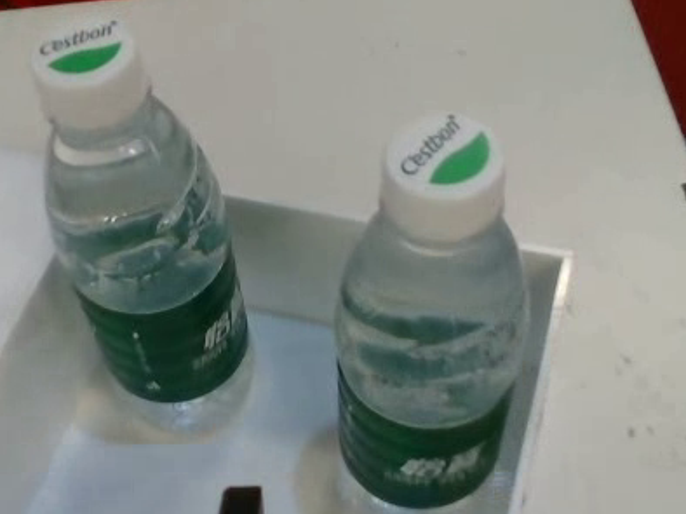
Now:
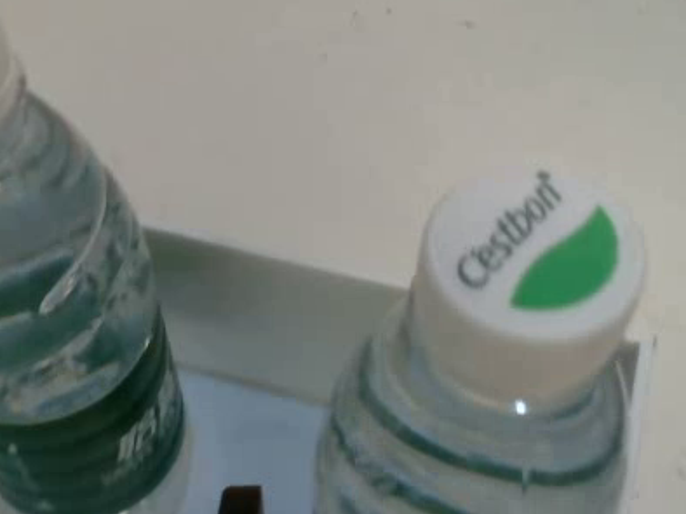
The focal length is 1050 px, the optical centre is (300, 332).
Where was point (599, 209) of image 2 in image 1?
[481, 133]
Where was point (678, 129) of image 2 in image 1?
[622, 124]
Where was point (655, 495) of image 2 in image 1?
[597, 387]
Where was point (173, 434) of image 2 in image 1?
[240, 340]
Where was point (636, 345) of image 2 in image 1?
[560, 259]
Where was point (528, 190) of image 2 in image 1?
[442, 125]
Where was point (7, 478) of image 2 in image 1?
[129, 365]
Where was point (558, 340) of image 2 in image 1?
[454, 200]
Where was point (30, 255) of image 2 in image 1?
[152, 193]
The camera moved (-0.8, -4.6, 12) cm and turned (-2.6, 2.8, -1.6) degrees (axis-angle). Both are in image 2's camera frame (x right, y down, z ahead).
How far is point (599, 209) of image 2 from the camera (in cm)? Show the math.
Match in image 1: (481, 133)
Lens distortion: small
Corrected for the turn = (481, 133) rotated by (2.6, -2.8, 1.6) degrees = (436, 89)
Shift in x = 436 - 599 = -163 px
Pixels from centre = 436 - 300 = 136 px
Depth = (focal length · move right - pixels from centre · move ahead) / shift = (1050 · (-0.8) - 136 · 12) / (-163) = (-840 - 1632) / (-163) = -2472 / (-163) = 15.2 cm
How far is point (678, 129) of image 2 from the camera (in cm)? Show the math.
Match in image 1: (622, 124)
Lens distortion: small
Corrected for the turn = (622, 124) rotated by (2.6, -2.8, 1.6) degrees = (576, 86)
Shift in x = 576 - 678 = -102 px
Pixels from centre = 576 - 300 = 276 px
Depth = (focal length · move right - pixels from centre · move ahead) / shift = (1050 · (-0.8) - 276 · 12) / (-102) = (-840 - 3312) / (-102) = -4152 / (-102) = 40.7 cm
